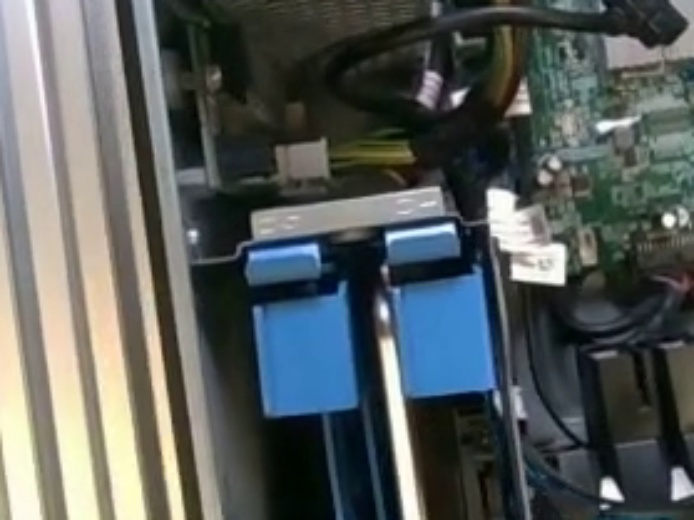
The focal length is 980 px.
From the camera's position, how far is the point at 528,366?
367mm

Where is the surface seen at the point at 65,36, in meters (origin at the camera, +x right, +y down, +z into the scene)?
(-0.112, -0.090, 0.392)

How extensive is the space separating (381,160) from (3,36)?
190 millimetres

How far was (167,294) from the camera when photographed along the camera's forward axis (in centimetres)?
21.6

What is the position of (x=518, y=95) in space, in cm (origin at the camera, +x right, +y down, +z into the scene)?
(5.5, -5.3, 30.9)

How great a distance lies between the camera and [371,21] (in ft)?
0.893

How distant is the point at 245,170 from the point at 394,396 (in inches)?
2.60

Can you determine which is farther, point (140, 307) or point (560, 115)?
point (140, 307)

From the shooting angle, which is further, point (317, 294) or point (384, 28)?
point (384, 28)

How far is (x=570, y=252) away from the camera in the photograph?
0.360 m

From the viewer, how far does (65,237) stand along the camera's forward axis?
1.296ft

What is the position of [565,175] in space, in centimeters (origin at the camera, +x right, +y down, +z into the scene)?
(8.1, -3.1, 35.9)

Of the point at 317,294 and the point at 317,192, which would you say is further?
the point at 317,192

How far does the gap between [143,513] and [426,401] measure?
20.2 cm

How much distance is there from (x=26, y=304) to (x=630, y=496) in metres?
0.245

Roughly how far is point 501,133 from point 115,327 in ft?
0.574

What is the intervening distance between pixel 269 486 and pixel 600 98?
18.7 centimetres

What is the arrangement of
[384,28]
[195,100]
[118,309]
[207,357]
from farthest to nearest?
[118,309] → [384,28] → [195,100] → [207,357]

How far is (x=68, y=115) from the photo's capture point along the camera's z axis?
1.290ft

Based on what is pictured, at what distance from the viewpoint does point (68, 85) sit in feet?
1.289

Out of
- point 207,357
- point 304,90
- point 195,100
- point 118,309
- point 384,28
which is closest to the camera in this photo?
point 207,357

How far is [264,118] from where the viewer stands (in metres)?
0.287

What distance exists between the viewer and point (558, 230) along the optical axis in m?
0.360
